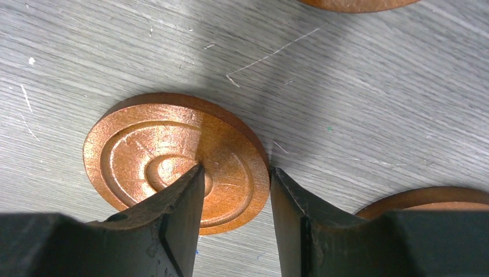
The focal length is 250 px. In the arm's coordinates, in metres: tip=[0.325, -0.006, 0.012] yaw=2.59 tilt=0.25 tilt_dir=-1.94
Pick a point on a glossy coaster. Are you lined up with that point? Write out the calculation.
Glossy coaster: at (164, 132)
Where the gripper would land: (236, 171)
Gap right in the image ≈ -0.037 m
Gap up in the image ≈ 0.031 m
Image right, in the arm's axes = (cos(yaw), sin(yaw)) = (cos(2.59), sin(2.59)) = (-0.852, 0.524)
Image up, in the arm's axes = (-sin(yaw), cos(yaw)) = (-0.524, -0.852)
Move = gap right × image right + gap up × image up = -0.037 × (-0.852, 0.524) + 0.031 × (-0.524, -0.852) = (0.015, -0.046) m
Goal = tip + move = (0.325, -0.006) + (0.015, -0.046) = (0.340, -0.052) m
Distance to move = √(0.015² + (-0.046)²) = 0.048 m
Lined up (within 0.02 m)? 0.048 ≥ 0.02, so no
